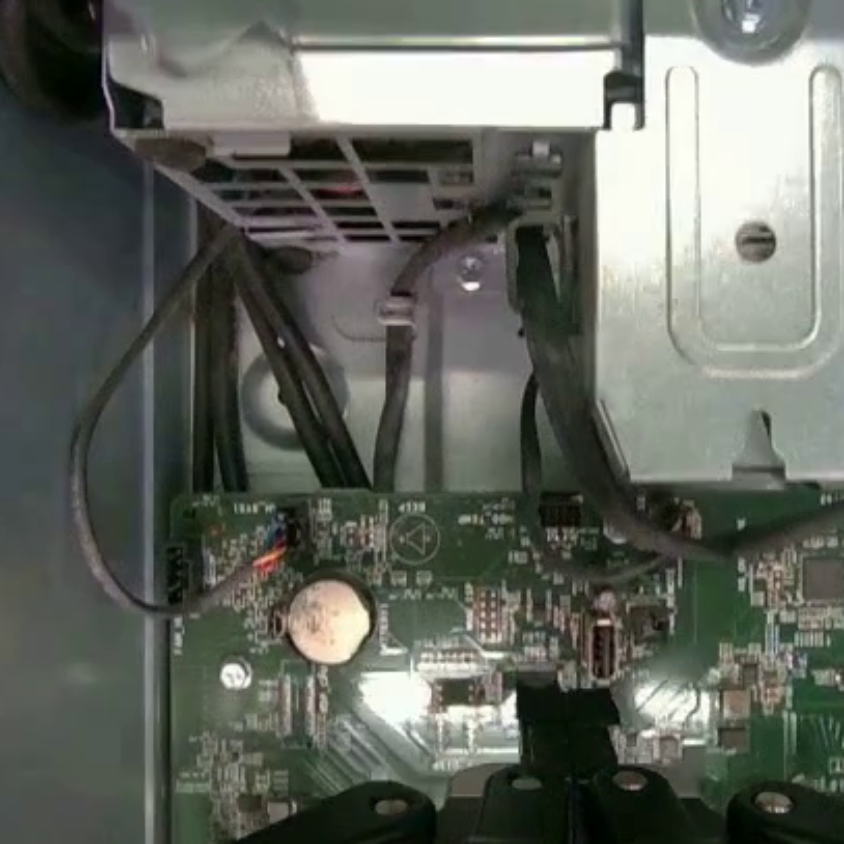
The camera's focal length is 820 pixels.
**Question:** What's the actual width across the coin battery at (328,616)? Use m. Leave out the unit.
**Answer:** 0.022

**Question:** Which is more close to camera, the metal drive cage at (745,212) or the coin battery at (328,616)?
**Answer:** metal drive cage

